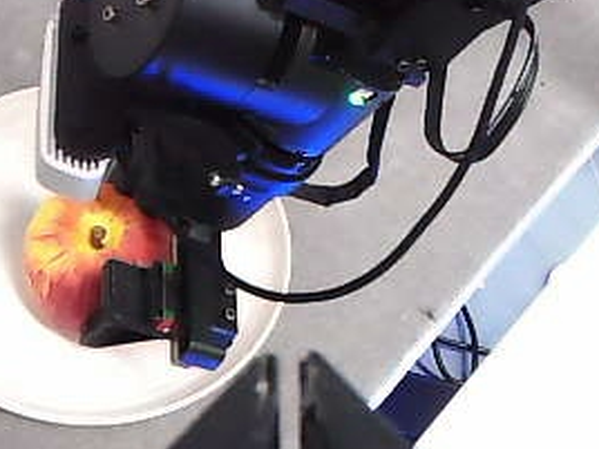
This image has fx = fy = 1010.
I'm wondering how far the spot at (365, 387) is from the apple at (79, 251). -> about 166 mm
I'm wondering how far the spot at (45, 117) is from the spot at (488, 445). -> about 276 mm
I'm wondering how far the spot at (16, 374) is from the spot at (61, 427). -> about 32 mm
